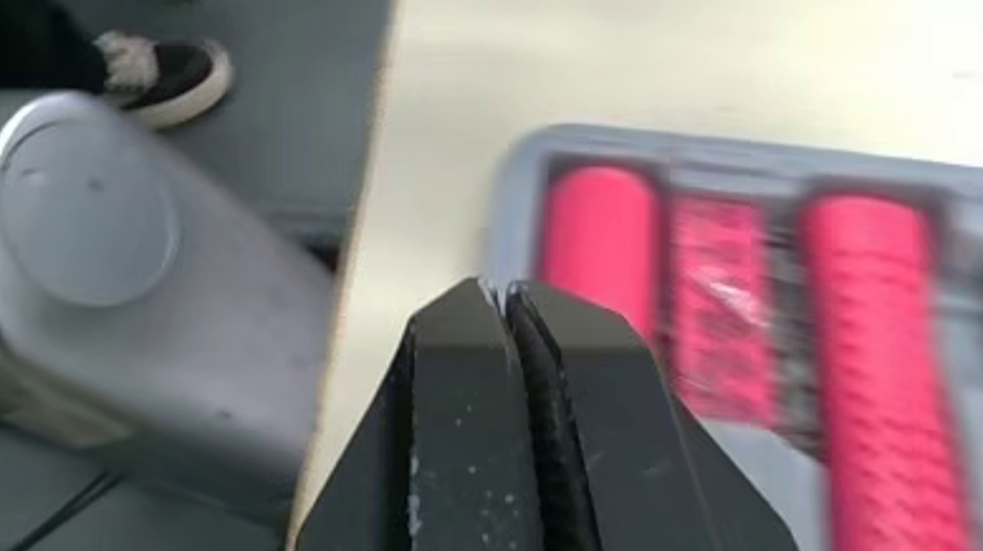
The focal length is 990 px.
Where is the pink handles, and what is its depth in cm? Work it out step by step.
Pixel: (885, 433)
Endpoints: (829, 516), (966, 496)
Span in the image = sqrt((966 - 829)**2 + (516 - 496)**2) = 138 px
True span ~ 2.2 cm
Distance from the camera = focal length * true span / span in the image = 990 * 2.2 / 138 = 15.8 cm
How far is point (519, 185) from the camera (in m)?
0.193
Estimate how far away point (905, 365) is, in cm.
16.4
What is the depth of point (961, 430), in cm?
16.7
